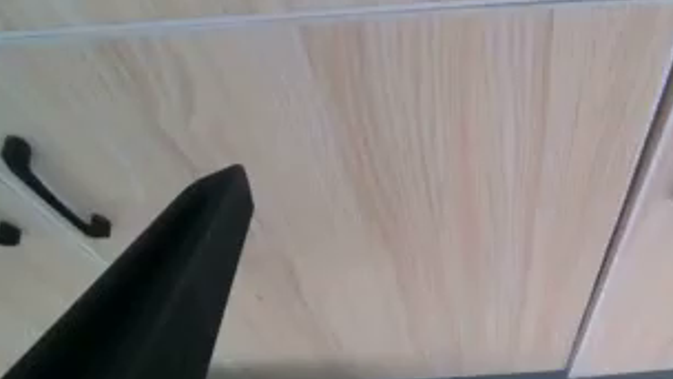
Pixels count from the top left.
- Camera distance of pixel (443, 18)? Roughly is fine.
- 389 mm
- In this image, is pixel (512, 38) over 290 mm away from the camera?
- Yep
- Which of these is closer to the viewer: pixel (191, 107) or pixel (570, 244)?
- Pixel (191, 107)
- I need to know if pixel (596, 196) is closer than 260 mm to the camera.
- Nope
- Range to pixel (333, 120)? Roughly is fine.
- 477 mm
- Please estimate how far pixel (596, 196) lies from pixel (570, 244). Roughly is fine.
- 99 mm
- Distance of pixel (370, 89) from the lens? Roughly is fine.
- 447 mm
